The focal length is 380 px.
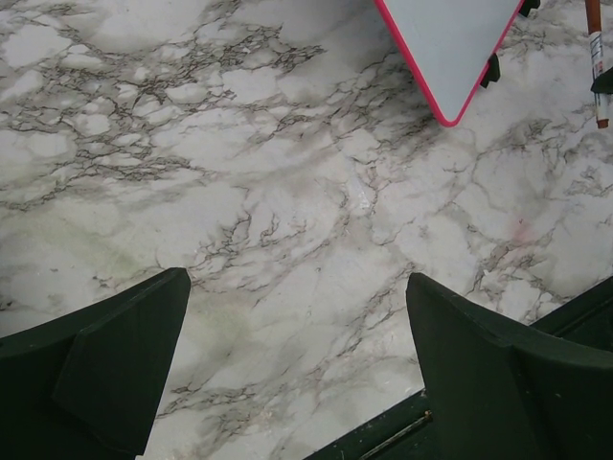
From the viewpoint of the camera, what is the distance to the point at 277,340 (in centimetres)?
34.9

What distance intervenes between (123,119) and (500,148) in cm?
42.5

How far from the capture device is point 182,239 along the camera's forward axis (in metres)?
0.35

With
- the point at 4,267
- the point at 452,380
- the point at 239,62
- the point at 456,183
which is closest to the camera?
the point at 452,380

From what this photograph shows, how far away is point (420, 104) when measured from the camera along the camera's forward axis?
17.42 inches

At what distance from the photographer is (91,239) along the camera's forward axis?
13.02 inches

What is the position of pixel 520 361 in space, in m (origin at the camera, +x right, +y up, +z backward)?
(0.042, -0.025, -0.074)

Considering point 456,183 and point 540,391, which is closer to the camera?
point 540,391

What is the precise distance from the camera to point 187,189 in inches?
14.14

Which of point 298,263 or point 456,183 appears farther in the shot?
point 456,183

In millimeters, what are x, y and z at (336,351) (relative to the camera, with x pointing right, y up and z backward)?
(26, -112, -359)

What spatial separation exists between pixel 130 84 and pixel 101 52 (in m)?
0.04

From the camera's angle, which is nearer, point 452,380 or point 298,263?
point 452,380

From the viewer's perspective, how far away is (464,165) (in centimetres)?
43.9

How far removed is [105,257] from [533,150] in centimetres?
49.9

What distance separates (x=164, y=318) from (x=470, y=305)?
9.4 centimetres

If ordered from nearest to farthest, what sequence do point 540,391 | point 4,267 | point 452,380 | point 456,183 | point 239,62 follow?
point 540,391 → point 452,380 → point 4,267 → point 239,62 → point 456,183

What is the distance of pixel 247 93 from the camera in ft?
1.29

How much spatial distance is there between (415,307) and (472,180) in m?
0.35

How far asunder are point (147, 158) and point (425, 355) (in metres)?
0.32

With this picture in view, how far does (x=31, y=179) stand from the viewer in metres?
0.33

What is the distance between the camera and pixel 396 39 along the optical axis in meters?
0.33

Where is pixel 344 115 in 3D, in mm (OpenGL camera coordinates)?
(39, 132, -416)
